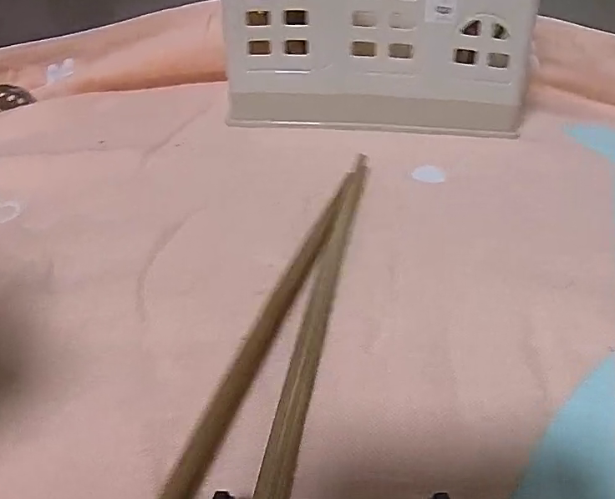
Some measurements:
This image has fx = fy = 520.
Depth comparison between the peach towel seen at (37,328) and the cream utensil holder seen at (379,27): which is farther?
the cream utensil holder

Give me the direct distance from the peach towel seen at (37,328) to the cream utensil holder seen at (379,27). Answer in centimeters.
24 cm

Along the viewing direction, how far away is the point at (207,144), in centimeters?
30 cm

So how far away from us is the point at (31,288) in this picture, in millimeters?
197 mm

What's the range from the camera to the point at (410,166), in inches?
11 in

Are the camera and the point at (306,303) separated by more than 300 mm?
nope

